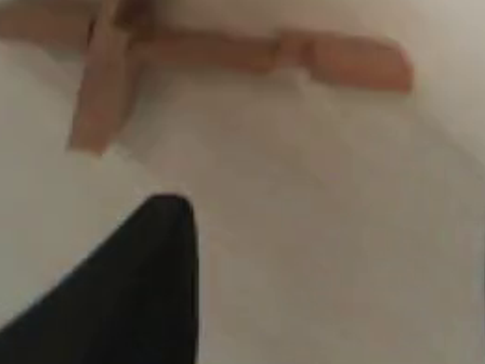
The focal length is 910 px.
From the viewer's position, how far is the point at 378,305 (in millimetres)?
199

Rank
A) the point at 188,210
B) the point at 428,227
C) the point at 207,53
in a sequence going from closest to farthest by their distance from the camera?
the point at 188,210, the point at 207,53, the point at 428,227

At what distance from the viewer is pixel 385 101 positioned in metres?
0.186

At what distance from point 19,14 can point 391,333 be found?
0.332 feet

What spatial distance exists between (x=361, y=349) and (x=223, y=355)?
2.9 cm

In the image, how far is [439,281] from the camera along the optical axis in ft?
0.646

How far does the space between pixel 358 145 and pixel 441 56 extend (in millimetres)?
25

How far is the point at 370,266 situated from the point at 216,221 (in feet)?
0.111

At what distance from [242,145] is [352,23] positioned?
34 millimetres

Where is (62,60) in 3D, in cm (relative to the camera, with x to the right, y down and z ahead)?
(-3.6, -2.5, 18.6)

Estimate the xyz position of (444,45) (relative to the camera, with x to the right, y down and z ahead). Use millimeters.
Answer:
(41, -27, 181)

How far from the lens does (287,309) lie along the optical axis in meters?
0.200

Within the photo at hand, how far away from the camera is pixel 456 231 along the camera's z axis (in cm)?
19.3

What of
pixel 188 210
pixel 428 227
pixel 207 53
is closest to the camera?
pixel 188 210

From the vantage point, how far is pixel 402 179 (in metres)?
0.190

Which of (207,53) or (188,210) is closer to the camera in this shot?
(188,210)

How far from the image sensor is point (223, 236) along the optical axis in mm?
196

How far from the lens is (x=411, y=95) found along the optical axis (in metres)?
0.185

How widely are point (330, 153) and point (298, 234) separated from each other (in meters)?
0.019

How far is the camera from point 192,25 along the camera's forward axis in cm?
18.2

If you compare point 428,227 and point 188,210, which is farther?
point 428,227

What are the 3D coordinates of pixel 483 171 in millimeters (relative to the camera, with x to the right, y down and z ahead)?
(50, -2, 189)
